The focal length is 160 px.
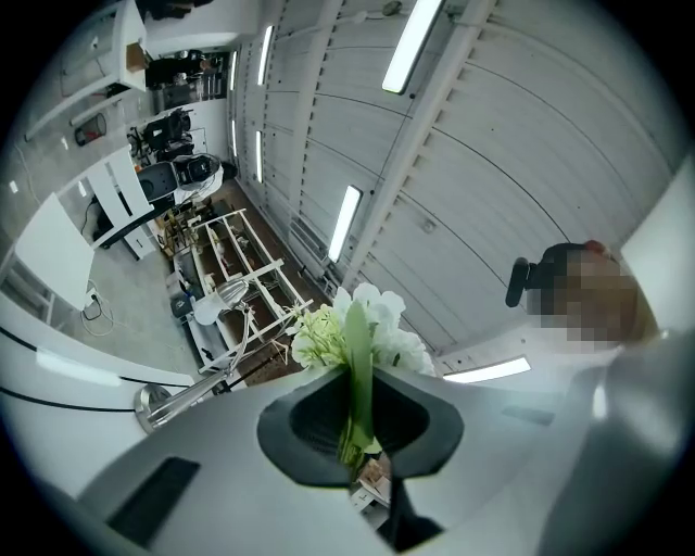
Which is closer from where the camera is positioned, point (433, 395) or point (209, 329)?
point (433, 395)

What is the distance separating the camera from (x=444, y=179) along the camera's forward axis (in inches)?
49.62

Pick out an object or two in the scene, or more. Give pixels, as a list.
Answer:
- green stem (357, 396)
- blooms (384, 312)

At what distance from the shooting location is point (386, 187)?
156.9 centimetres

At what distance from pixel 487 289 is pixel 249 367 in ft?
11.47

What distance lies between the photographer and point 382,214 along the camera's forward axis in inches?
72.66

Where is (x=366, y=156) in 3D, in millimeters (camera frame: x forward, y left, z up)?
(1701, -203, 1508)

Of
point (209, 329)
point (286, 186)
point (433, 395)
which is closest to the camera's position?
point (433, 395)

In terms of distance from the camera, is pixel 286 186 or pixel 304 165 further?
pixel 286 186

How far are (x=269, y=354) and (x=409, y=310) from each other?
242.2 centimetres

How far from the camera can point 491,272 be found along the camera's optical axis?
130.5 centimetres

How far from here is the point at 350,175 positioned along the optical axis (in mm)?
2014

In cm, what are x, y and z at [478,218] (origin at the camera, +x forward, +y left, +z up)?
(120.7, -116.0, 56.6)

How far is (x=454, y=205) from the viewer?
131.4cm

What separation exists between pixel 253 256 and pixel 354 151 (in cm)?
291.3

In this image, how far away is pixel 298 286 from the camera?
337.4 centimetres

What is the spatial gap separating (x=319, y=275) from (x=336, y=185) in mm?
1736

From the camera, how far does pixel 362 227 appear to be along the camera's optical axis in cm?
231.5
